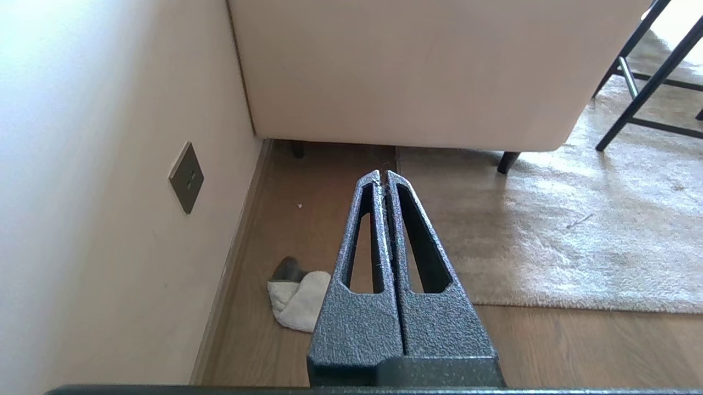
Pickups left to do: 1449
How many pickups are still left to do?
There are 1449 pickups left to do.
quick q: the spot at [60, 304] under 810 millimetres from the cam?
Yes
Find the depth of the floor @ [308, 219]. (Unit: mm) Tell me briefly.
That's 989 millimetres.
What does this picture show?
A closed dark gripper points toward a pale piece of furniture on short dark legs, with a pale wall on the left and a white and grey sock-like item on the wood floor.
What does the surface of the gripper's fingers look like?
It is dark with a rough, speckled texture.
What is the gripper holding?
Nothing, it's empty.
